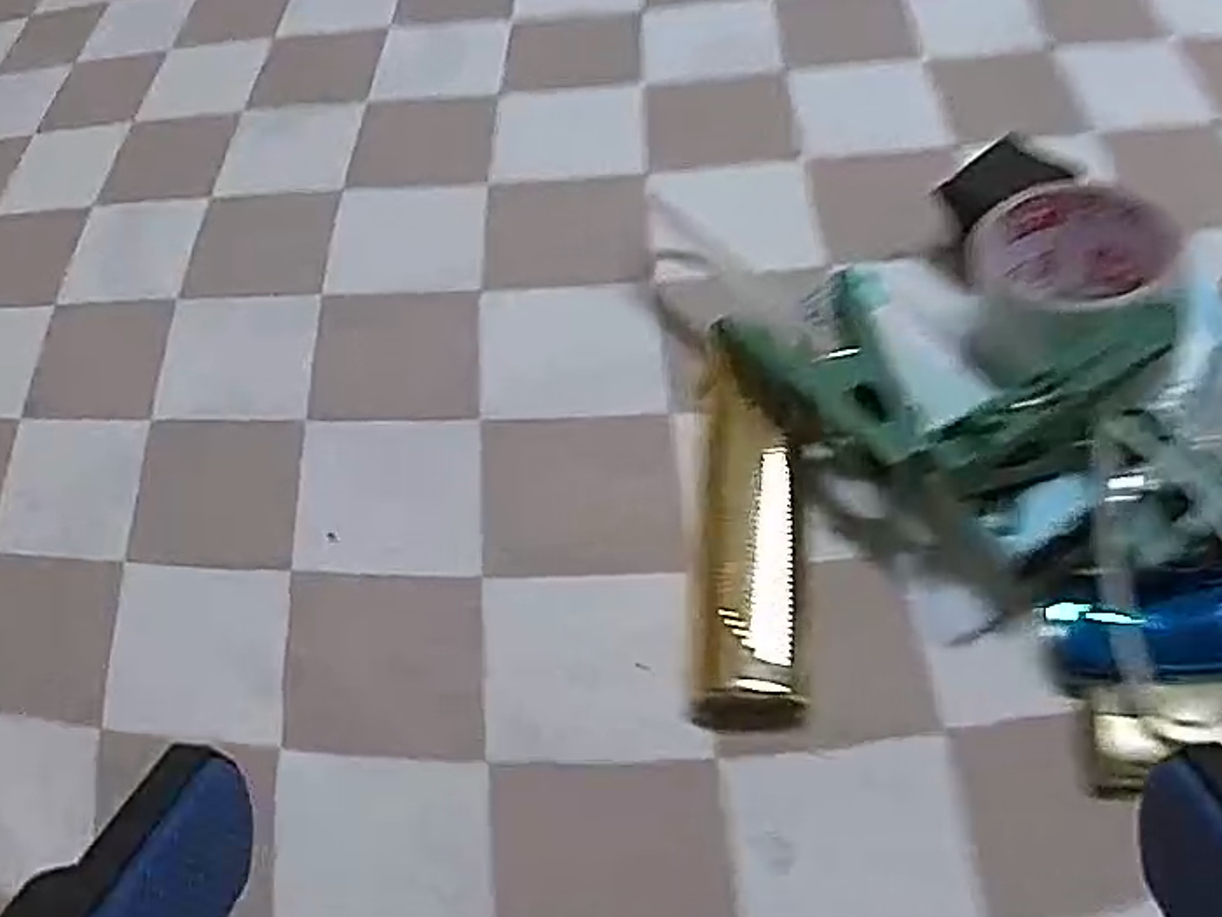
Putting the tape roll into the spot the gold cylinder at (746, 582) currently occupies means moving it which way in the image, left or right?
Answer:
Left
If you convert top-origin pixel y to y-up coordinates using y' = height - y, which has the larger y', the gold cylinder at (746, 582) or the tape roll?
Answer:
The tape roll
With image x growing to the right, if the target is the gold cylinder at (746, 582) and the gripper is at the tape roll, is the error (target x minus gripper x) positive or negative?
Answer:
Negative
